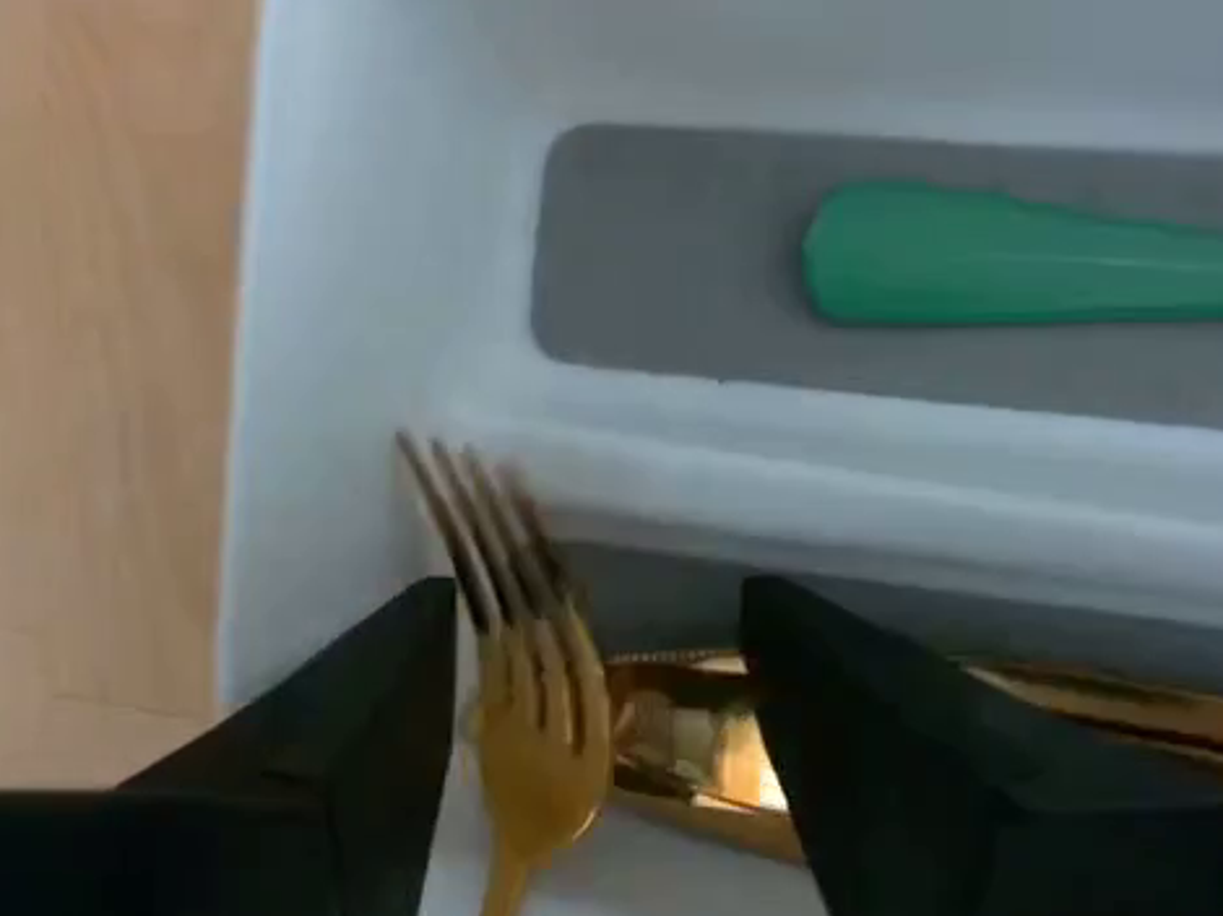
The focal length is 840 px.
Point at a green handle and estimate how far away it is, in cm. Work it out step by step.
Location: (1083, 256)
Edge pixels: (1072, 209), (1072, 321)
Apparent size = 321 - 209 = 112 px
Real size ≈ 1.3 cm
Depth = focal length · real size / apparent size = 840 · 1.3 / 112 = 9.8 cm
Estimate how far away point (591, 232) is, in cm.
11.0
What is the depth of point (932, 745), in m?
0.066
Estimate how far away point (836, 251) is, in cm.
10.4
